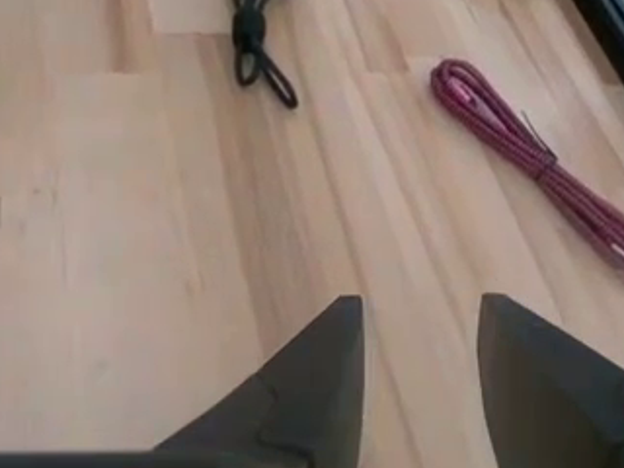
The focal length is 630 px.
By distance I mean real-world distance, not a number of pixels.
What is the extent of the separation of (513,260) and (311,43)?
0.162m

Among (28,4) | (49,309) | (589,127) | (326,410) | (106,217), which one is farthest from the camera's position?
(589,127)

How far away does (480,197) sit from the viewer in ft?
1.063

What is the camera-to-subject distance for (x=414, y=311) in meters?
0.283

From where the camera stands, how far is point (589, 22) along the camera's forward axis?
0.423 m

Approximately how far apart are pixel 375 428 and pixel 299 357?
7.38 inches

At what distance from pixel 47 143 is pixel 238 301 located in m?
0.109

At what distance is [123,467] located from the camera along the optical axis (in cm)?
3.6

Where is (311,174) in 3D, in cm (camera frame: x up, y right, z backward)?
(2.9, 0.0, -30.7)

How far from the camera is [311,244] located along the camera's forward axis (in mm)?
288

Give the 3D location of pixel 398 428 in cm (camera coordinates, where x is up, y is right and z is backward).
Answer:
(-7.8, 3.6, -25.6)

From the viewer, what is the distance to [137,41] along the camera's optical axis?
32.3 cm

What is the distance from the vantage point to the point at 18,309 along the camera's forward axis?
0.246m

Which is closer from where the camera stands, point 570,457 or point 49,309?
point 570,457

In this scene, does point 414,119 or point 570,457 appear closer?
point 570,457

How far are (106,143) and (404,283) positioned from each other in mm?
148

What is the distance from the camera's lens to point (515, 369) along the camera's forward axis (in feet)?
0.276
